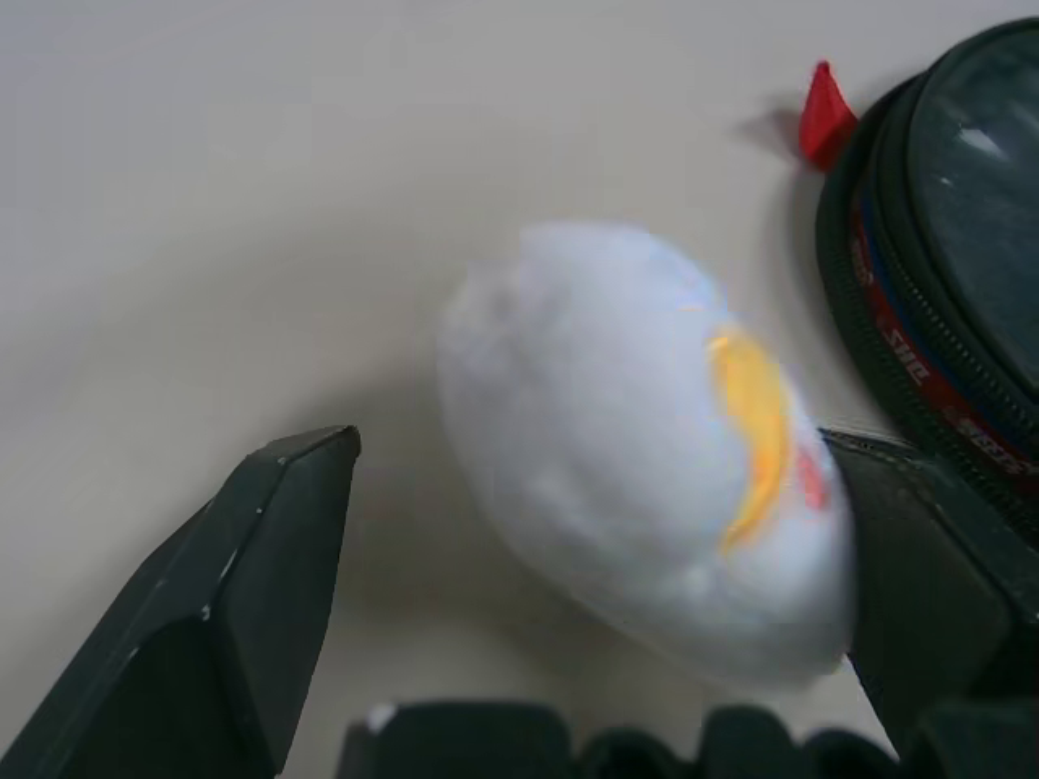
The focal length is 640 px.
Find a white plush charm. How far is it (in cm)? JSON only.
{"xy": [632, 438], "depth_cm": 6.8}
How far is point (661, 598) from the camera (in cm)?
7.5
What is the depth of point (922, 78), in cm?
15.7
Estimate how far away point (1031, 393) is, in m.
0.117
